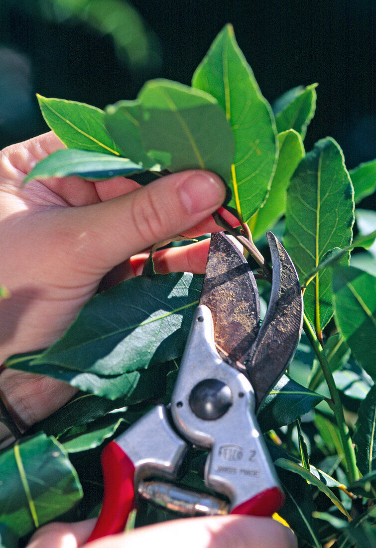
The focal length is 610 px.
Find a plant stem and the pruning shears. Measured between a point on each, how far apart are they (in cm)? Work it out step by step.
Plant stem: pixel (336, 403), depth ≈ 27.2 cm
Pruning shears: pixel (213, 399), depth ≈ 24.8 cm
Gap across the image ≈ 5.5 cm
Depth gap = 27.2 - 24.8 = 2.4 cm
Distance = √(gap across the image² + depth gap²) = √(5.5² + 2.4²) = 6.0 cm
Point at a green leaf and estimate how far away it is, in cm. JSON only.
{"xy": [243, 120], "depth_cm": 23.4}
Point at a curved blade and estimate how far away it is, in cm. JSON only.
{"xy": [277, 324], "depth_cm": 25.7}
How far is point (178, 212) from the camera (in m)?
0.257
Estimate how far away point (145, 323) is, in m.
0.257
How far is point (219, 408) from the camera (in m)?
0.248
